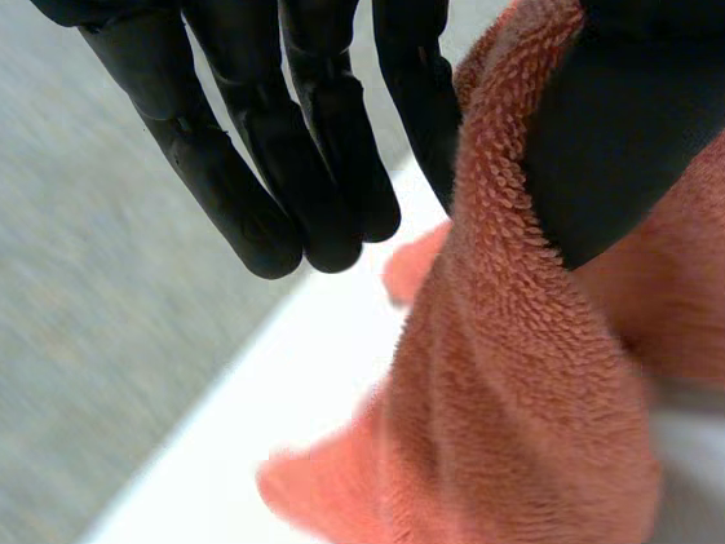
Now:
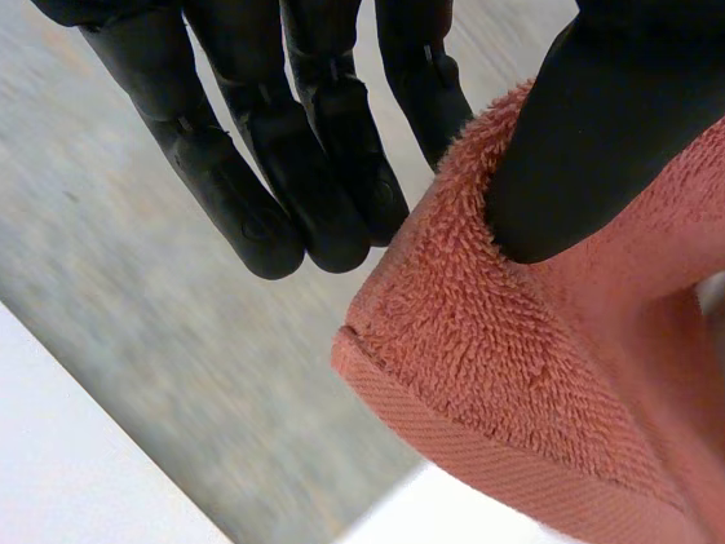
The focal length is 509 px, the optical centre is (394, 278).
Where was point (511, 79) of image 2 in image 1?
hidden
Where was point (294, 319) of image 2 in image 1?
out of view
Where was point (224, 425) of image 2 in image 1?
out of view
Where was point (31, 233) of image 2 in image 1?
out of view
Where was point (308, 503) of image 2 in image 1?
[40, 542]
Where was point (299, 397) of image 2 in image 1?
[6, 439]
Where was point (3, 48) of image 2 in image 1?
out of view
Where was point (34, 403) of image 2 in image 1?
out of view
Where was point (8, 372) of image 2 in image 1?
out of view
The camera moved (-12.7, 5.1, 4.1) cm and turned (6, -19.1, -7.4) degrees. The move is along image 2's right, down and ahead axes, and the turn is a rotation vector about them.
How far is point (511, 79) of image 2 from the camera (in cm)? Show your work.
In image 1: hidden, so can't triangulate
Depth ≈ 56.2 cm
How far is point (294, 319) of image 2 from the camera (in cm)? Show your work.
In image 1: out of view, so can't triangulate
Depth ≈ 55.4 cm
